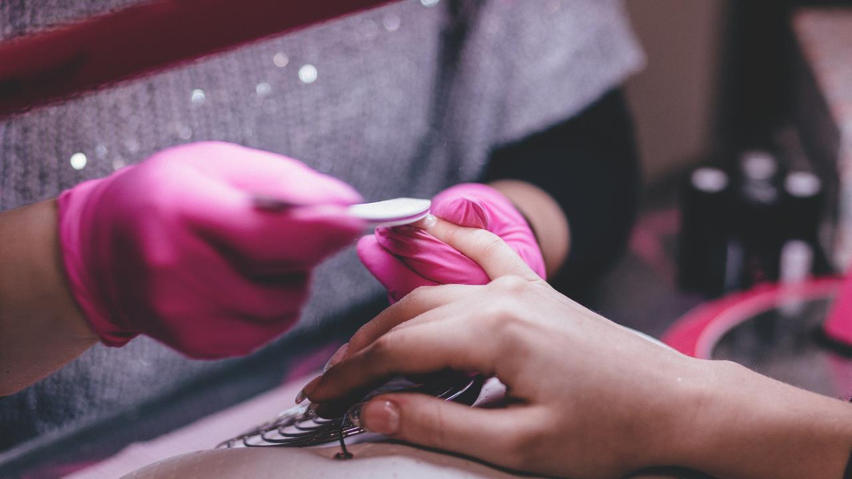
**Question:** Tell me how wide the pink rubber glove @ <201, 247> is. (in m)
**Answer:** Approx. 0.094 meters.

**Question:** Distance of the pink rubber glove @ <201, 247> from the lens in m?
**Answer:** Approx. 0.395 meters.

